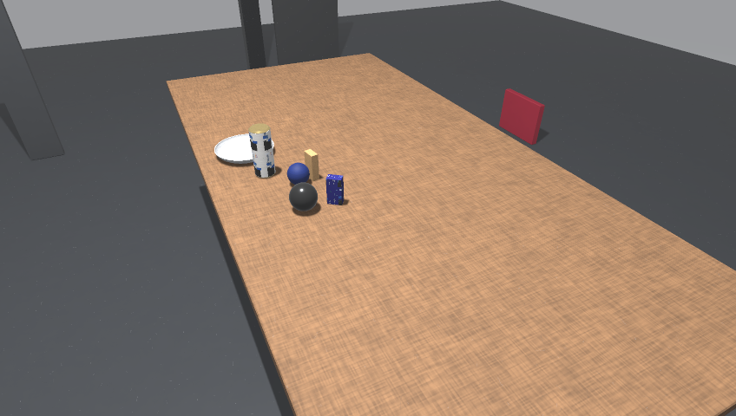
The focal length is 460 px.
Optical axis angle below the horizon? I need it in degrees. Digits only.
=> 35
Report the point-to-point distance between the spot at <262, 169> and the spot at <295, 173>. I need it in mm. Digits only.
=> 103
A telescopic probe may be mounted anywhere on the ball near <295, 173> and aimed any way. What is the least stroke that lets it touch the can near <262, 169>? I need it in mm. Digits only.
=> 51
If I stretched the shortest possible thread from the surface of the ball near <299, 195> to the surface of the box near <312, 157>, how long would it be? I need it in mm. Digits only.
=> 90
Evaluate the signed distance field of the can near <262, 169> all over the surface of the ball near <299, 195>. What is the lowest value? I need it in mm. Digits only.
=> 141
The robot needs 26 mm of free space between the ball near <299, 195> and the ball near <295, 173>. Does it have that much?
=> Yes.
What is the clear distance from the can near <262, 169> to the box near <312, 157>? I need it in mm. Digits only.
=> 81
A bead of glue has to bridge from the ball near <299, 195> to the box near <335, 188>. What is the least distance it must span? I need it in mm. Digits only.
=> 22
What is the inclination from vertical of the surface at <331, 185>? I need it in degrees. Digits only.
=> 0
